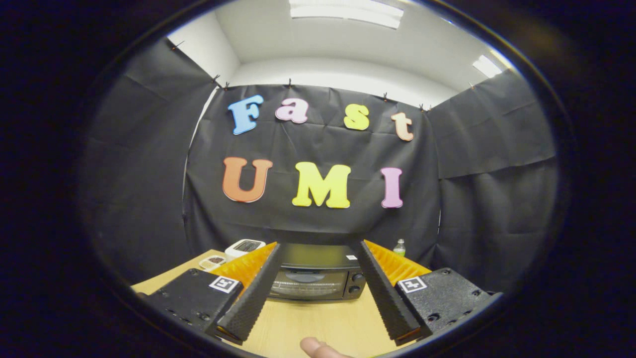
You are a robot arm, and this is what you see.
Prompt: More than 60 centimetres between the camera and the black toaster oven at (313, 278)? (Y/N)
Response: N.

Prompt: More than 200 centimetres between the camera and the spot at pixel (317, 226)? (Y/N)
Response: N.

Prompt: More than 200 centimetres between the camera and the spot at pixel (406, 138)? (Y/N)
Response: N.

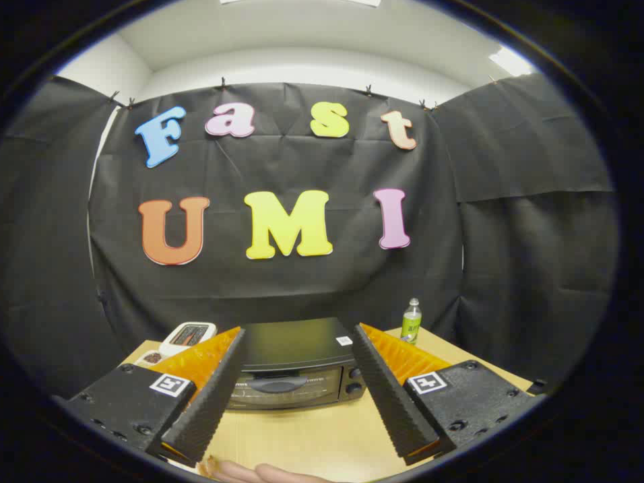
Prompt: More than 20 centimetres between the camera and the toaster oven at (294, 366)? (Y/N)
Response: Y.

Prompt: More than 90 centimetres between the camera and the small dish at (151, 358)? (Y/N)
Response: N.

Prompt: More than 40 centimetres between the camera and the spot at pixel (371, 118)? (Y/N)
Response: Y.

